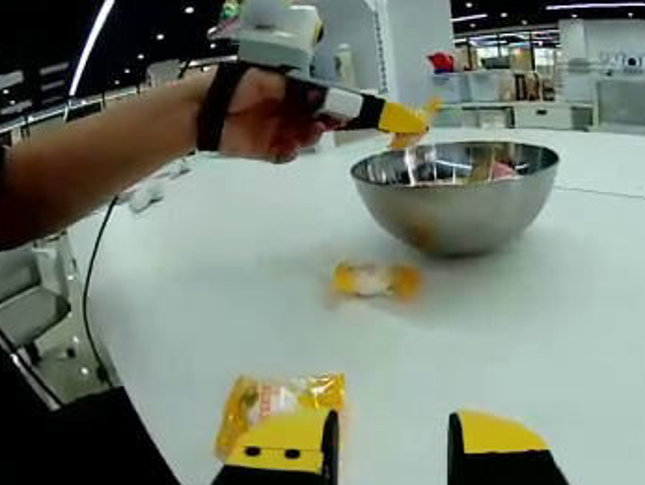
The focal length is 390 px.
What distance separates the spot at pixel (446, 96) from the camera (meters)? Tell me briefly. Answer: Maybe 2.77m.
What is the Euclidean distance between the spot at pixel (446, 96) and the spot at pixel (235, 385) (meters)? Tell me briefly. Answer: About 2.99m.
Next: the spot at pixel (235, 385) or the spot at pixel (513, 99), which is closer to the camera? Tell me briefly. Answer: The spot at pixel (235, 385), by the look of it.
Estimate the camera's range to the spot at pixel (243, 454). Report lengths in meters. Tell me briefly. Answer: Its depth is about 0.08m.
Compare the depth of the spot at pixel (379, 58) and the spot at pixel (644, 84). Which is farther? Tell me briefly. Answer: the spot at pixel (644, 84)
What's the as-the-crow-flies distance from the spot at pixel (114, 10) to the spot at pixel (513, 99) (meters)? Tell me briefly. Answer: 4.98m or so.
